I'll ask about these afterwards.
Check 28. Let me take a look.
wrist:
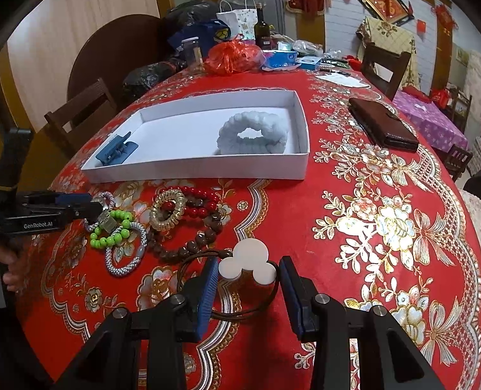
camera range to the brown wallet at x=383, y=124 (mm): 240
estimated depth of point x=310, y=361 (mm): 88
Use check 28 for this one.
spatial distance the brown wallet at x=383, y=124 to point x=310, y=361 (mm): 328
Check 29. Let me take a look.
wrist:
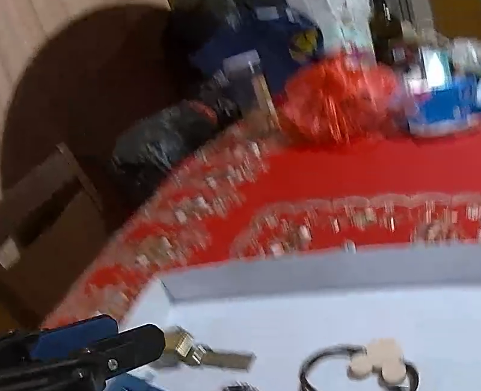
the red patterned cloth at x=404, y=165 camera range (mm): 456
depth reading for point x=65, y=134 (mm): 1045
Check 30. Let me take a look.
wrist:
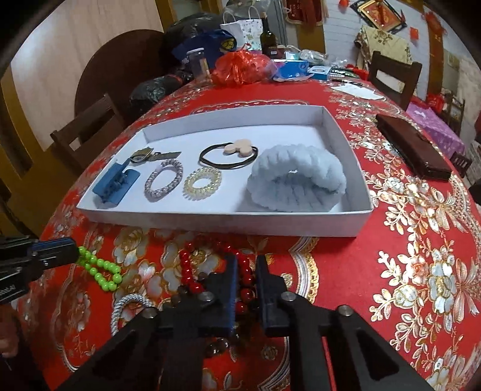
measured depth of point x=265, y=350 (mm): 94
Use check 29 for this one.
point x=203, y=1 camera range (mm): 1205
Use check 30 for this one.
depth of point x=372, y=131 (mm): 229
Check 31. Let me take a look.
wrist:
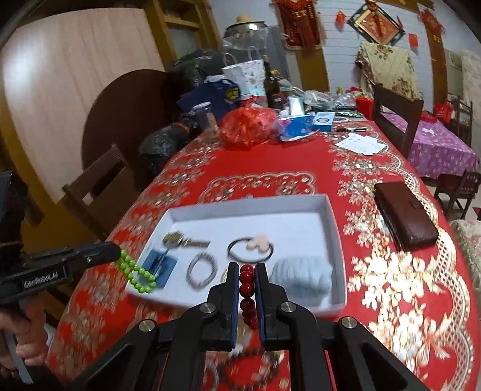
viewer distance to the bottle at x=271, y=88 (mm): 822
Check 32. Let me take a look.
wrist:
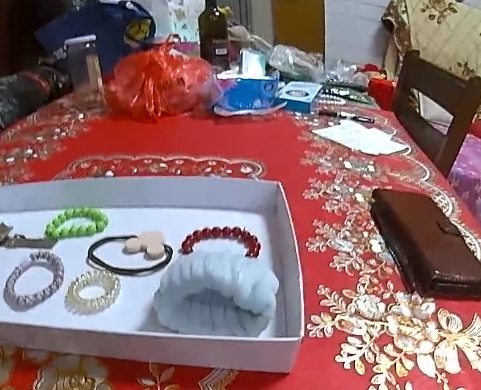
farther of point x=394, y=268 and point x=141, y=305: point x=394, y=268
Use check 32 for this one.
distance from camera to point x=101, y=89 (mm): 829
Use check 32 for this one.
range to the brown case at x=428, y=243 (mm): 339
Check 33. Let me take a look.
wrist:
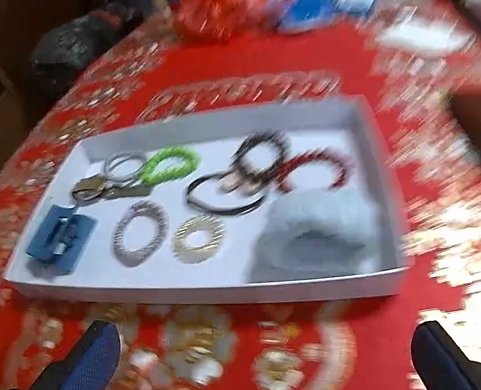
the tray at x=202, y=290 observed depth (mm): 218
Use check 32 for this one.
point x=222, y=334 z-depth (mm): 230
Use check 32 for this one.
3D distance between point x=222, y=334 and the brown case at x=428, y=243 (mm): 231
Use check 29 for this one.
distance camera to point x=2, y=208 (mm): 748
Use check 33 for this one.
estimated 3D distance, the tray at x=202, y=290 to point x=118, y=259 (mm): 109
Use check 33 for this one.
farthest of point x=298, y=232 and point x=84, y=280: point x=84, y=280
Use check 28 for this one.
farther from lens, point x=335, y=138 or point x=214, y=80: point x=214, y=80
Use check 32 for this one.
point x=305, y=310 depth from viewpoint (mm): 275
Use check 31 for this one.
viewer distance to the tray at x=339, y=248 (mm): 240
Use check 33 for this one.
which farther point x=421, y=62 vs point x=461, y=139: point x=421, y=62
